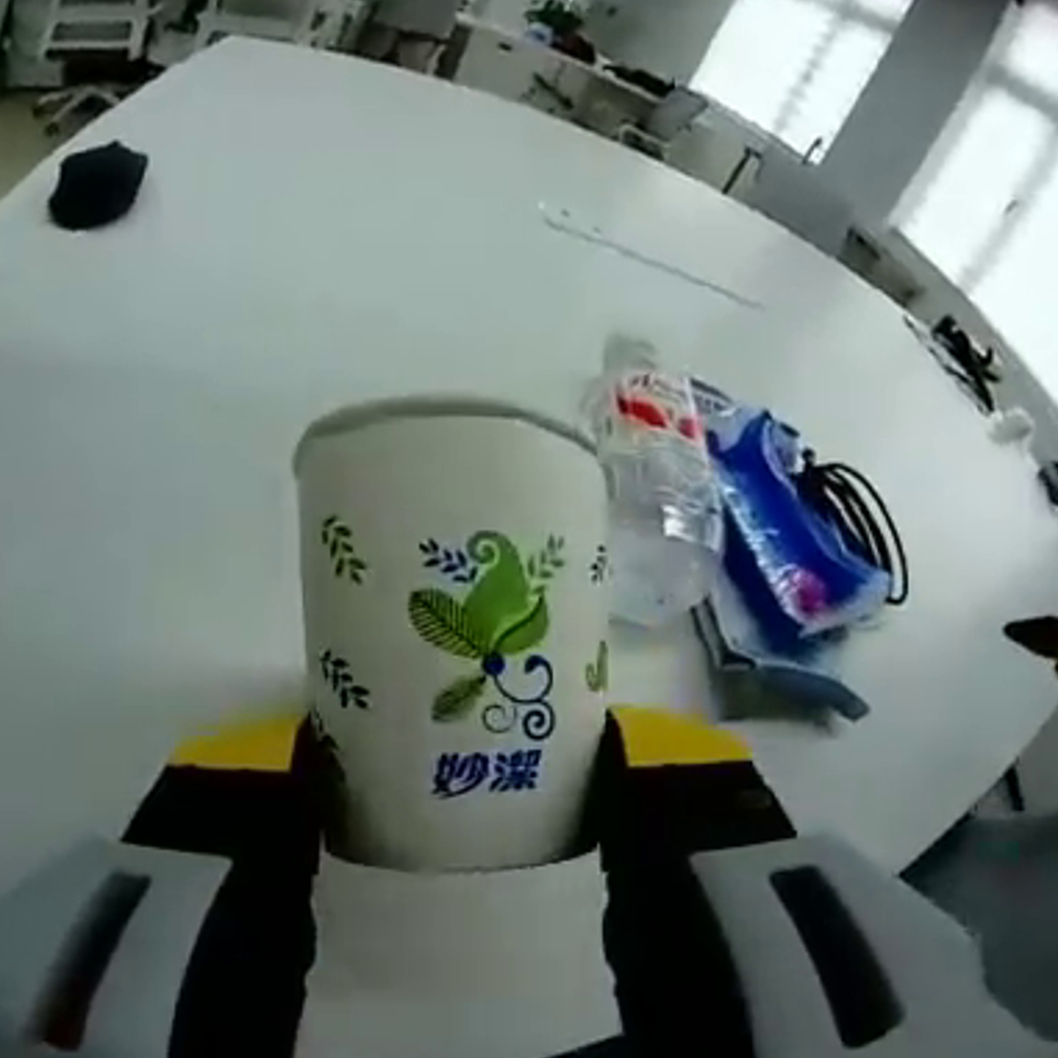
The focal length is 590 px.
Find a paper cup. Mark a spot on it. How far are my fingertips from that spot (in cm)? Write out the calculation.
Where the fingertips would meet: at (446, 682), depth ~ 12.4 cm
Paper cup: at (451, 512), depth ~ 9.4 cm
Ahead = object depth - fingertip depth = 9.4 - 12.4 = -3.0 cm
Right of the fingertips ~ 0.1 cm
Down from the fingertips ~ -4.1 cm
Total distance = sqrt(ahead**2 + right**2 + down**2) = sqrt((-3.0)**2 + 0.1**2 + (-4.1)**2) = 5.1 cm
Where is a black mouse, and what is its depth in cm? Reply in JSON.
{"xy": [98, 179], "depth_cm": 28.6}
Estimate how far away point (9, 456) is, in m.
0.186
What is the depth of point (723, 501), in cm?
28.5
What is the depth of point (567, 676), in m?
0.094
